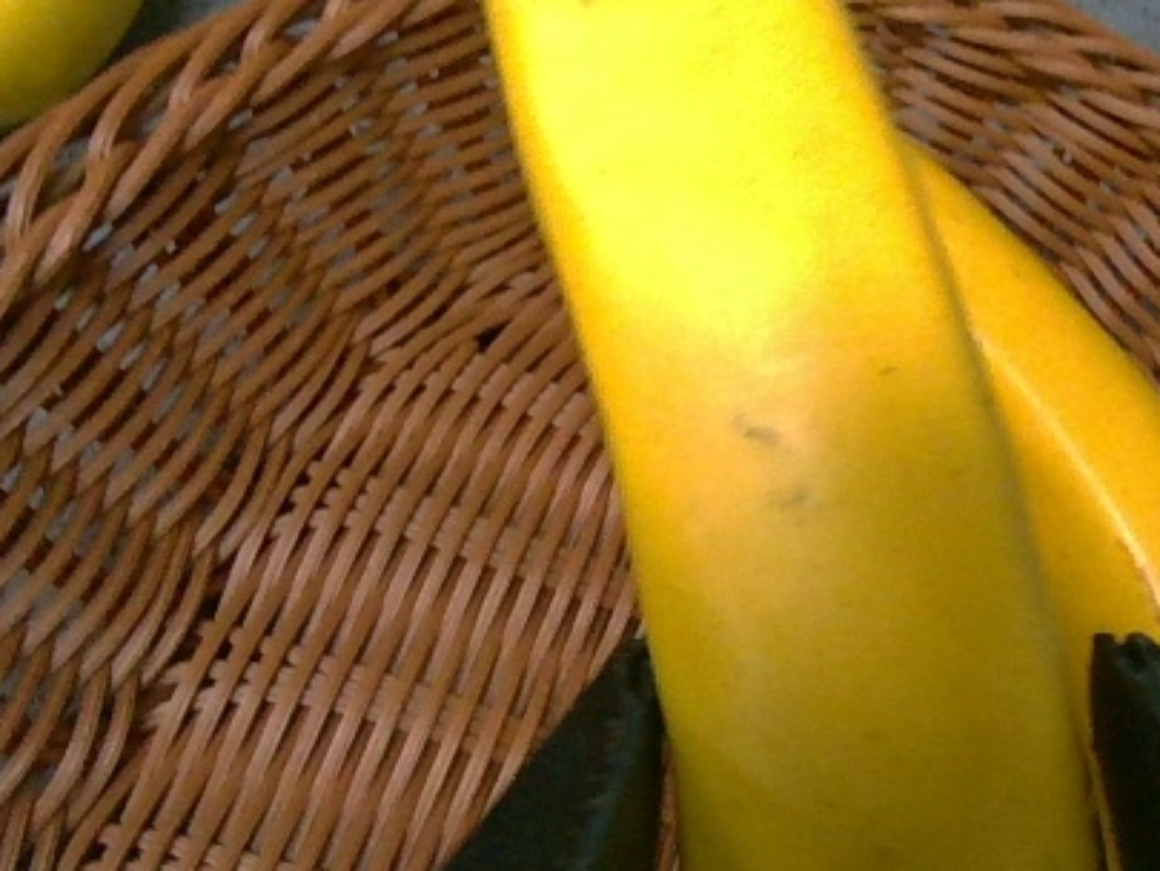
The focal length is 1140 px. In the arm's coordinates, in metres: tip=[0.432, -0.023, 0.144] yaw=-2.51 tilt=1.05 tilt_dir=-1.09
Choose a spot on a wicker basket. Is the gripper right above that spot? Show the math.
Wicker basket: pixel (224, 534)
Going straight down, the gripper lands at: (835, 661)
Gap right in the picture: about -0.072 m
Gap up in the picture: about 0.044 m
Picture right, in the arm's axes = (cos(yaw), sin(yaw)) = (cos(-2.51), sin(-2.51)) = (-0.807, -0.590)
Picture up, in the arm's axes = (-sin(yaw), cos(yaw)) = (0.590, -0.807)
Move = gap right * picture right + gap up * picture up = -0.072 * (-0.807, -0.590) + 0.044 * (0.590, -0.807) = (0.084, 0.007) m
New position = tip + move = (0.432, -0.023) + (0.084, 0.007) = (0.516, -0.016) m
Distance to move = sqrt(0.084^2 + 0.007^2) = 0.084 m
Lined up (within 0.02 m)? 0.084 >= 0.02, so no
